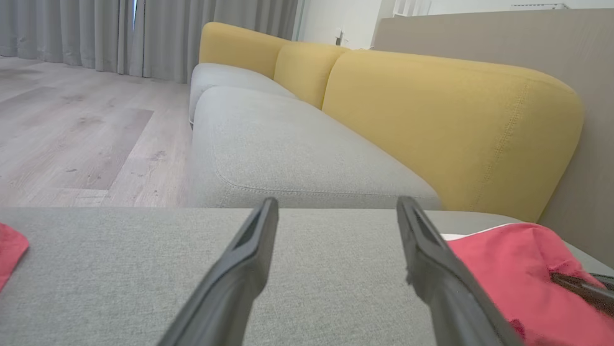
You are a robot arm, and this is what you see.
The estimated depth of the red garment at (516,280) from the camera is 25.8 cm.
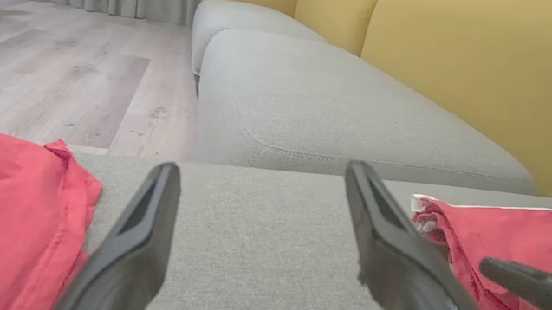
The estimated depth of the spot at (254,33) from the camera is 141.6 cm.
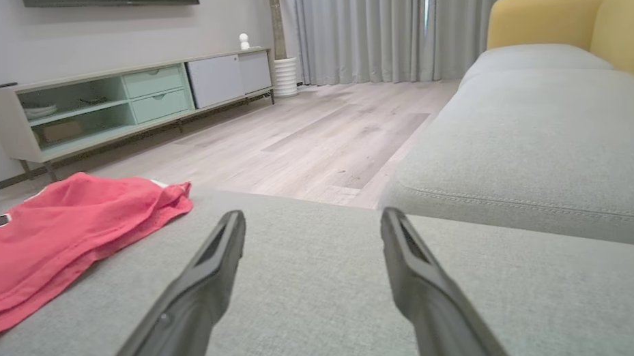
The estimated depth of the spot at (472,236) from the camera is 31.1 cm.
